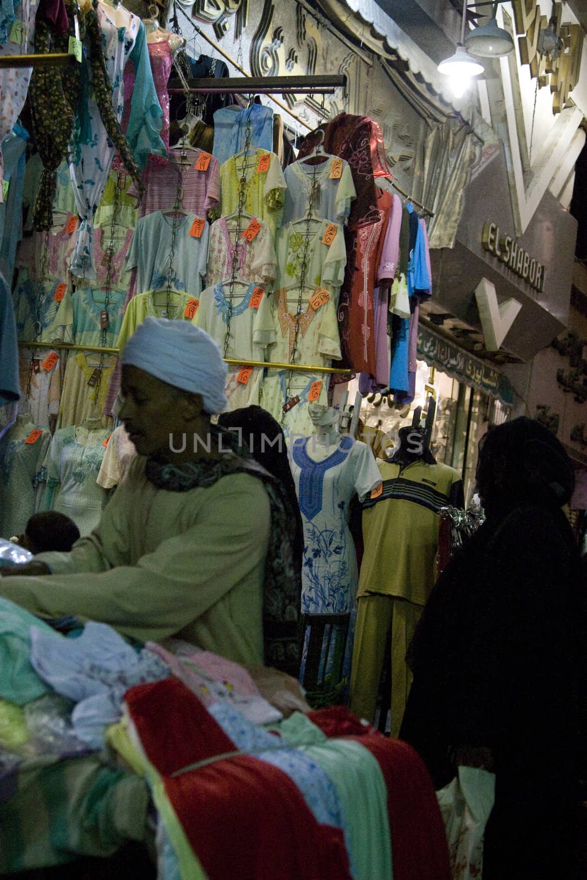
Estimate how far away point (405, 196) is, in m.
6.195
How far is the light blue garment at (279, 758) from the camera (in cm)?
211.7
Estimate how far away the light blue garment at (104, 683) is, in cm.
202.7
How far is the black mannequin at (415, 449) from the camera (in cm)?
585.2
